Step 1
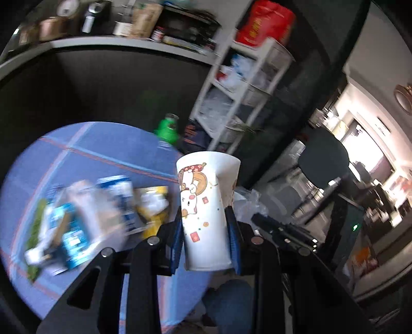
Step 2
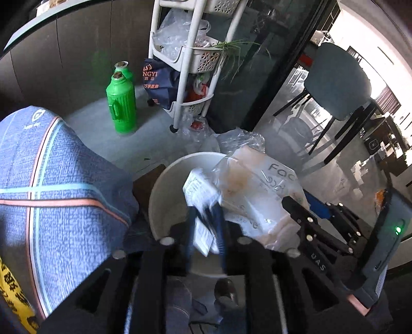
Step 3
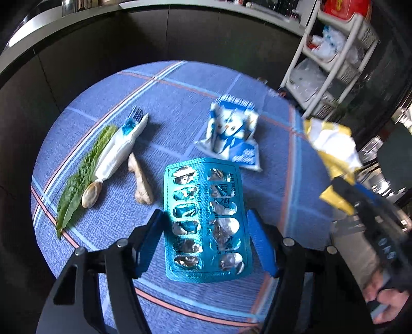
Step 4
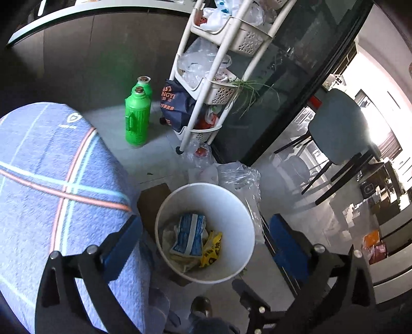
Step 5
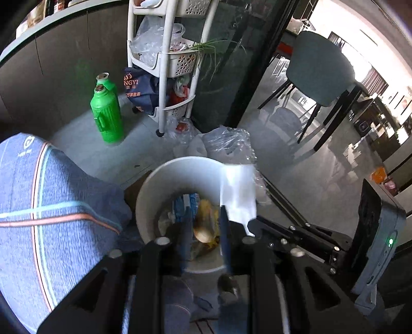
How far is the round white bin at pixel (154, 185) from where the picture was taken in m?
approx. 0.265 m
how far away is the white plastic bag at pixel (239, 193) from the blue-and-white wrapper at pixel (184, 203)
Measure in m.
approx. 0.217 m
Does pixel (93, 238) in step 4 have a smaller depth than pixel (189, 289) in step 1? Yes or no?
yes
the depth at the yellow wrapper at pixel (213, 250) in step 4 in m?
approx. 0.374 m
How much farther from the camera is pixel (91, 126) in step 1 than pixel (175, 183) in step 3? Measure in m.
0.247 m
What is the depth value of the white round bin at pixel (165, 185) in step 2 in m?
approx. 0.242 m
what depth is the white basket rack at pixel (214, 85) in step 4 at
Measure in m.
approx. 0.585 m
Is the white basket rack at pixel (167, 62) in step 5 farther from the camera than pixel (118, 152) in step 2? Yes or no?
no
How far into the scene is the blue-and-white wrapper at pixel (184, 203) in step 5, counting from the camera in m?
approx. 0.365 m
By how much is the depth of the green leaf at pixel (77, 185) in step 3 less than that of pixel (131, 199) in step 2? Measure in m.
0.081 m
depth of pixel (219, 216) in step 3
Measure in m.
approx. 0.114 m
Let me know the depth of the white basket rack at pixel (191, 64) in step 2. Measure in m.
approx. 0.521 m
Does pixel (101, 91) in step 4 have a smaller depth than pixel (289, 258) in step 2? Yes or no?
no
